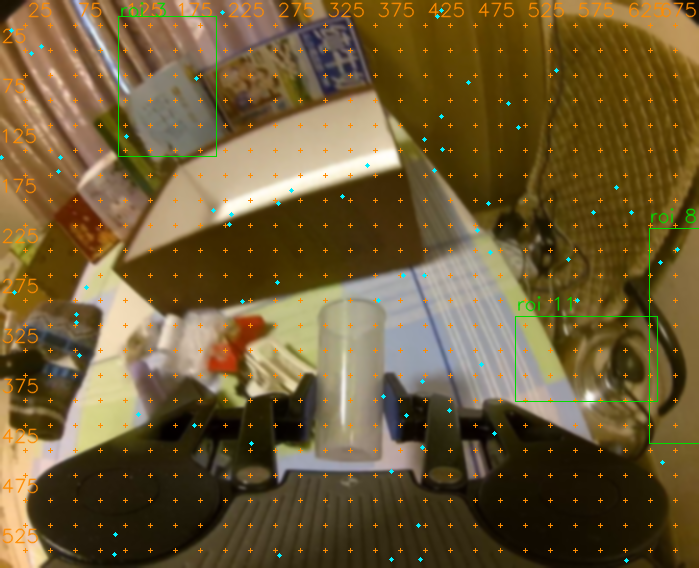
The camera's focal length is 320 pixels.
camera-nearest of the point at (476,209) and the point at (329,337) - The point at (329,337).
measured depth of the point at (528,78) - 580 millimeters.
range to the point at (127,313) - 456 millimeters.
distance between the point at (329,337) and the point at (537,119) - 906 millimeters.
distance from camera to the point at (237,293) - 355 millimeters.
